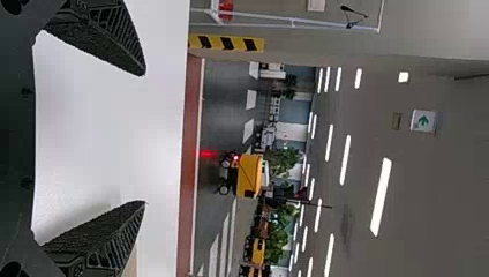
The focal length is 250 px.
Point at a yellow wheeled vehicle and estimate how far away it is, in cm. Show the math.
Position in the image: (243, 173)
Opposite edges: (242, 197), (246, 153)
Apparent size = sqrt((246 - 242)^2 + (197 - 153)^2) = 44 px
Real size: about 77.8 cm
Depth = focal length * real size / apparent size = 250 * 77.8 / 44 = 442.0 cm
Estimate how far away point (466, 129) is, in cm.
227.7
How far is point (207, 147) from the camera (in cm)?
375.4
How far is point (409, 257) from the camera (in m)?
2.91
